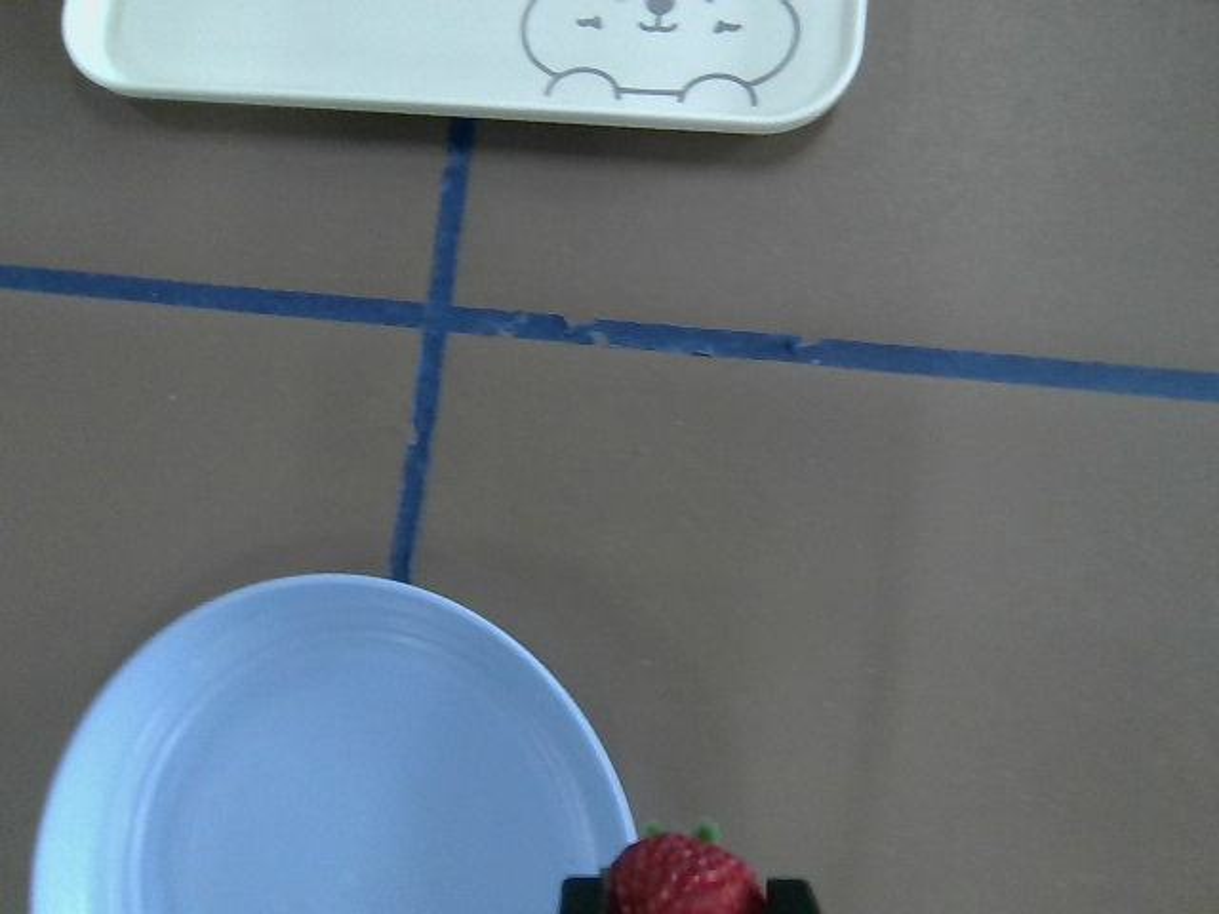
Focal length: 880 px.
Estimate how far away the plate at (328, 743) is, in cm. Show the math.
Physical size ≈ 17.9 cm
Opposite edges: (71, 744), (599, 744)
Apparent size = 599 − 71 = 528 px
Distance = focal length × physical size / apparent size = 880 × 17.9 / 528 = 29.8 cm
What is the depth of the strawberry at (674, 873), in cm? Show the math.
Physical size ≈ 2.4 cm
Opposite edges: (608, 873), (753, 873)
Apparent size = 753 − 608 = 145 px
Distance = focal length × physical size / apparent size = 880 × 2.4 / 145 = 14.6 cm
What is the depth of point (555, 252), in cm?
32.3
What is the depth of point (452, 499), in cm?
31.6
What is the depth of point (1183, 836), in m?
0.272
